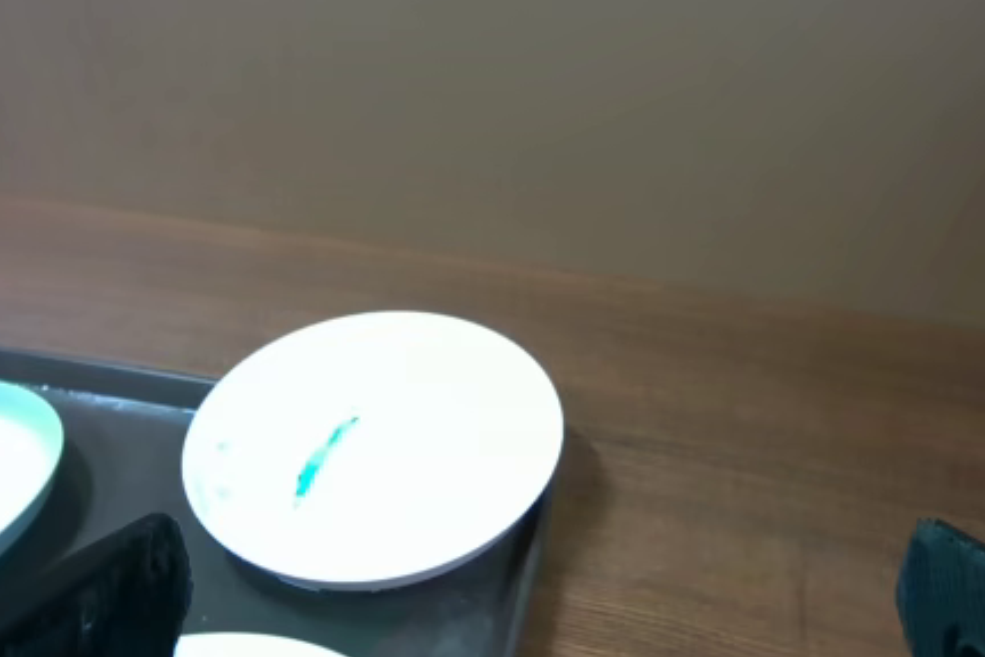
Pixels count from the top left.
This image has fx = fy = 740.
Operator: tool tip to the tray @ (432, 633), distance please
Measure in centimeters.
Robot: The fingertips are 23.4 cm from the tray @ (432, 633).
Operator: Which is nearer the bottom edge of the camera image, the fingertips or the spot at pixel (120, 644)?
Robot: The spot at pixel (120, 644) is closer to the bottom edge than the fingertips.
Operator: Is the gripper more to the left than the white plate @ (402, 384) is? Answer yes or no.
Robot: No
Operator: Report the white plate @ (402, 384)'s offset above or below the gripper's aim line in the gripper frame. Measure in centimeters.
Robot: The up/down offset of the white plate @ (402, 384) from the tool axis, in the tool frame, is 15.6 cm down.
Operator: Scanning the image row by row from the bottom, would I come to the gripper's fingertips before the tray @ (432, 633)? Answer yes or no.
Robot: No.
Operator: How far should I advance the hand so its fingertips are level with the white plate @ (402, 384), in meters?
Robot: About 0.284 m along the axis.
